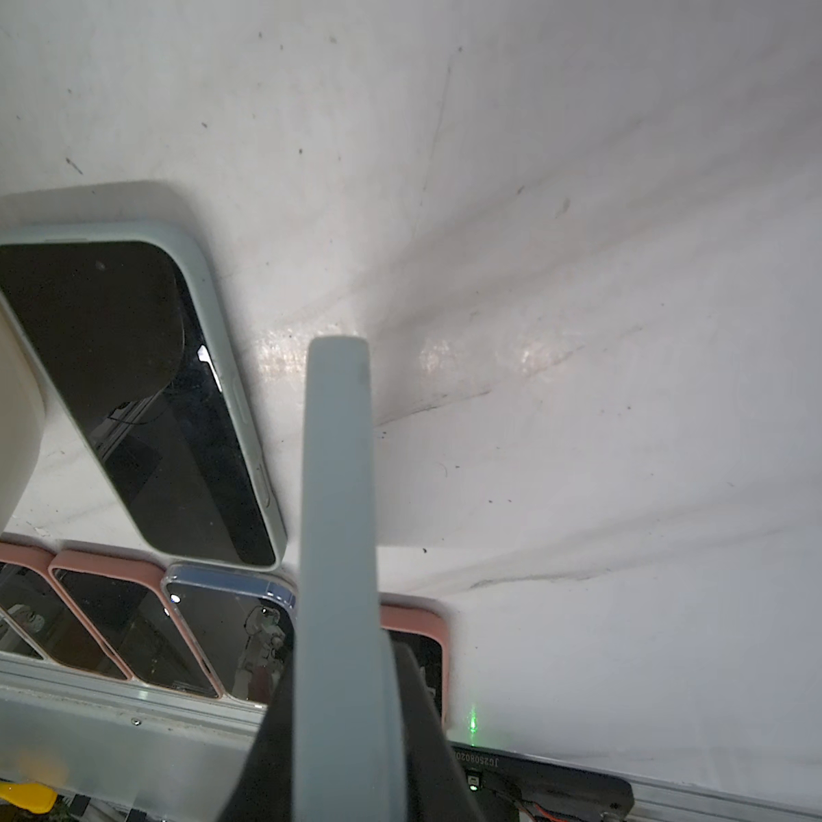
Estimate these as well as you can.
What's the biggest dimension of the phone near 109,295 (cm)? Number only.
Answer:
14.7
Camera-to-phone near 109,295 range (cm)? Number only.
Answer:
13.9
